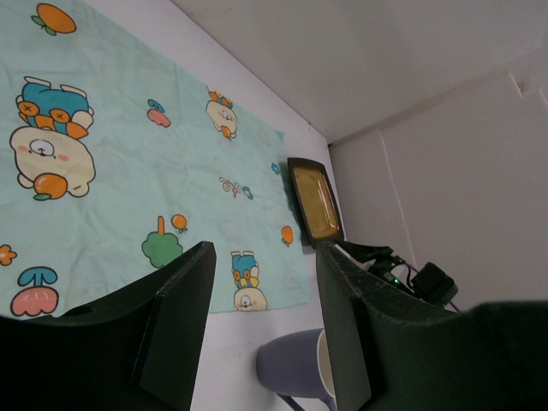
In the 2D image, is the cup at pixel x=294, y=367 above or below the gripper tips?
The cup at pixel x=294, y=367 appears below the gripper tips in the 2D image.
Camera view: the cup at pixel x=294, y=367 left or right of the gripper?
It's right for the cup at pixel x=294, y=367.
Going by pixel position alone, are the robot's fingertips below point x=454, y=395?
No.
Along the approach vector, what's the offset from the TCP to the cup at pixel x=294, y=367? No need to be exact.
3 centimeters forward.
